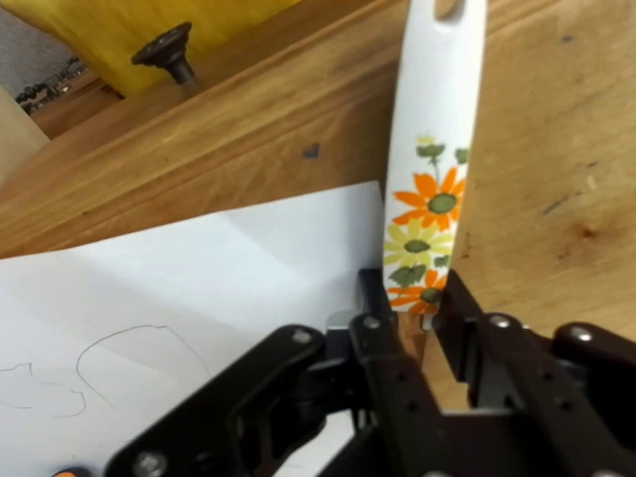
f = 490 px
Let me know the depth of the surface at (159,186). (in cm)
16
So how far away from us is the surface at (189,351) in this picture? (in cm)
21
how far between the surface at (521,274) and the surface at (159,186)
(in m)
0.13
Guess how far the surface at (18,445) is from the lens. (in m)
0.26
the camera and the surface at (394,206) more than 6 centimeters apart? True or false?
true
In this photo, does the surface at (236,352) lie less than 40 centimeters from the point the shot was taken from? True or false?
true
